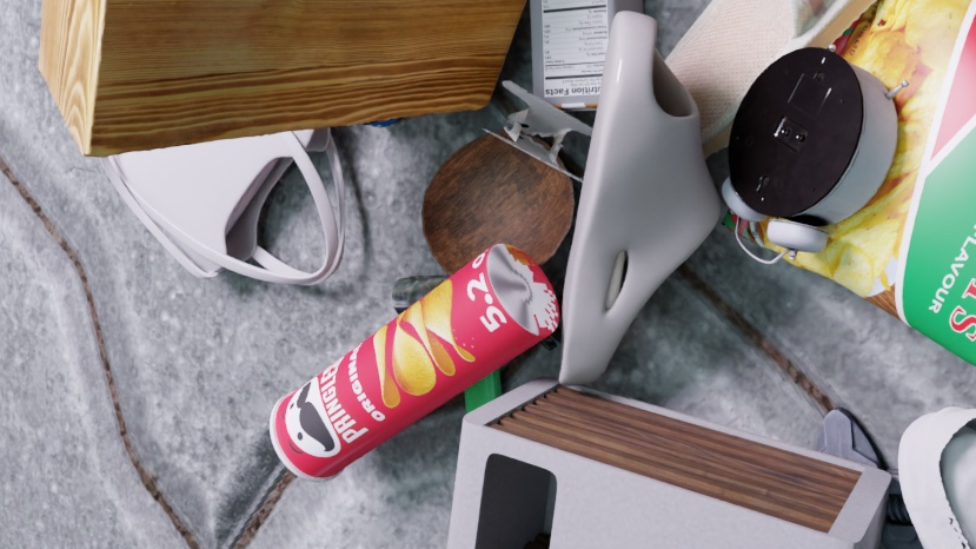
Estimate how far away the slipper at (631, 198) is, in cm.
64.9
